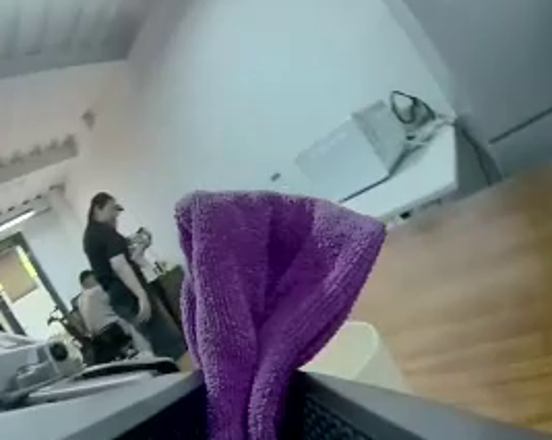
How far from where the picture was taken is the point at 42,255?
3713mm

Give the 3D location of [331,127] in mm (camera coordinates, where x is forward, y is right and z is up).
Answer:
(1903, 351, 581)

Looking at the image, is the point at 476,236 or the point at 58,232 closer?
the point at 476,236

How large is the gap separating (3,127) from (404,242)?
3472mm

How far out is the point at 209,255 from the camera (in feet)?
0.34

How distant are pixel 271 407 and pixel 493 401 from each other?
0.23 meters

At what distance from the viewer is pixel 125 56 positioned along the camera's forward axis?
8.357ft

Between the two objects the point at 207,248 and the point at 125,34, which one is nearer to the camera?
the point at 207,248

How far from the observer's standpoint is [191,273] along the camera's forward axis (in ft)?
0.35

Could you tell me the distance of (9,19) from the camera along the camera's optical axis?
1.50 m

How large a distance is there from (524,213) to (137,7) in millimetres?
2974

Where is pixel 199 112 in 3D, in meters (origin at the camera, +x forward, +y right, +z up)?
(2.376, -0.604, 0.863)

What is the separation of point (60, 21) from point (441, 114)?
8.878ft

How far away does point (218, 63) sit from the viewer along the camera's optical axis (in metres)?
2.13

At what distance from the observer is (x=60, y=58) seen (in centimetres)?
207.8

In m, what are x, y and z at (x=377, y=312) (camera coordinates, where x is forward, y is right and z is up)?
(0.430, 0.146, -0.133)

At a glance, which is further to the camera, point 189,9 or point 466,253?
point 189,9

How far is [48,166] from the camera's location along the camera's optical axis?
3240mm

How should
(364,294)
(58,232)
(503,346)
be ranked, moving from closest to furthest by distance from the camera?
(503,346) < (364,294) < (58,232)

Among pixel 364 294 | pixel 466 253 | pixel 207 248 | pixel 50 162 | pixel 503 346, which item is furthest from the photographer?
pixel 50 162

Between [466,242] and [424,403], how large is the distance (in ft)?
1.49

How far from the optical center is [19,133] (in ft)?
8.51

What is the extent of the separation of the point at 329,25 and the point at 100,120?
268.8 centimetres
